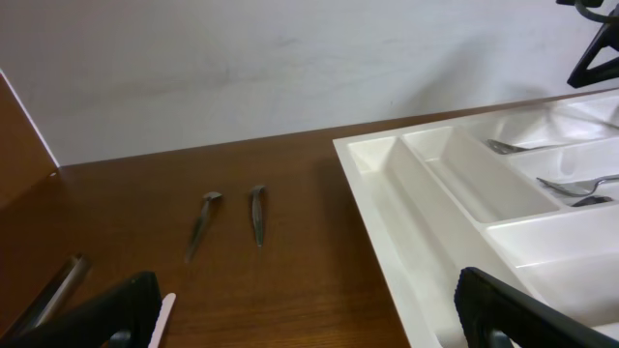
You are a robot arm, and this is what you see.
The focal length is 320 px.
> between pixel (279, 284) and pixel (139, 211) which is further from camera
Pixel (139, 211)
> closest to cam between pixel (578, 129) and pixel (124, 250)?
Pixel (124, 250)
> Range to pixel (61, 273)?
35.3 cm
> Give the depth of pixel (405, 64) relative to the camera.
57.3 cm
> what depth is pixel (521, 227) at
27.5 cm
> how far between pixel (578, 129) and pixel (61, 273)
70.9 cm
